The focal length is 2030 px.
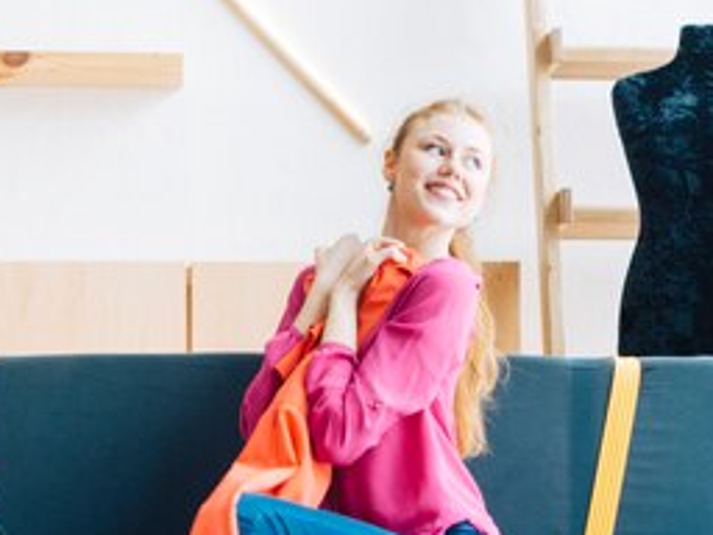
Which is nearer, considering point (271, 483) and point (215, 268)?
point (271, 483)

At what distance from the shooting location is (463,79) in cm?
467

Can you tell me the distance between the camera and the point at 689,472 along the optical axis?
3.00 m

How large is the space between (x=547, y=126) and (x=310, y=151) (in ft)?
1.83

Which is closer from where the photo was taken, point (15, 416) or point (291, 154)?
point (15, 416)

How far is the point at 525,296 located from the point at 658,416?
61.8 inches

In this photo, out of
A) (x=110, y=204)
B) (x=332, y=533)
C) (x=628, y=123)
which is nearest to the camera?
(x=332, y=533)

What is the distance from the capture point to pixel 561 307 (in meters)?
4.40

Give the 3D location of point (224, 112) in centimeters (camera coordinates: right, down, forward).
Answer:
(-30, -35, 462)

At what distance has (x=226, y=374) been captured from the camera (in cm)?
304

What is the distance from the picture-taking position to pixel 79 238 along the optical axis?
454 cm

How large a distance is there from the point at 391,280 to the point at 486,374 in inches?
7.6

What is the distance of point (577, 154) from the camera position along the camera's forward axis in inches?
184

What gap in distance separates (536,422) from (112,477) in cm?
64

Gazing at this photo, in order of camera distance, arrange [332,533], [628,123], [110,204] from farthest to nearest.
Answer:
[110,204] > [628,123] > [332,533]

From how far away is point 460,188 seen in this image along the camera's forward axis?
2.92 metres

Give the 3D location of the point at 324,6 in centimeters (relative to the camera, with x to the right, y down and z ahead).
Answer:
(-7, -59, 466)

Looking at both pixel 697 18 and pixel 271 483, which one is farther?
pixel 697 18

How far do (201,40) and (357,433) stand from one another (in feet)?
6.94

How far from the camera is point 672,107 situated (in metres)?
3.73

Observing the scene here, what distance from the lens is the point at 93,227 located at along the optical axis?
455 centimetres

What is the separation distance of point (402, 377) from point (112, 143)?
202 centimetres

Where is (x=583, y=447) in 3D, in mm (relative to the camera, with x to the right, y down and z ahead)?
(339, 268, 3028)
